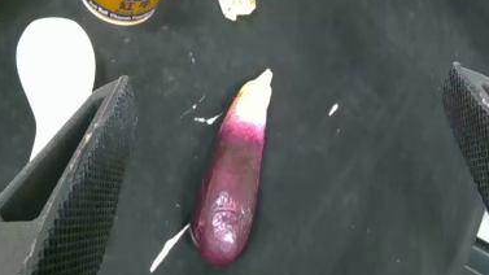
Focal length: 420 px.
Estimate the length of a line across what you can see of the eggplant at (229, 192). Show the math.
Real span ≈ 14.5 cm
Opposite edges: (215, 264), (252, 80)
Span in the image = sqrt((252 - 215)^2 + (264 - 80)^2) = 188 px
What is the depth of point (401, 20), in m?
0.51
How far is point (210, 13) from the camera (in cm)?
38.2
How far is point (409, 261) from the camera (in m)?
0.37
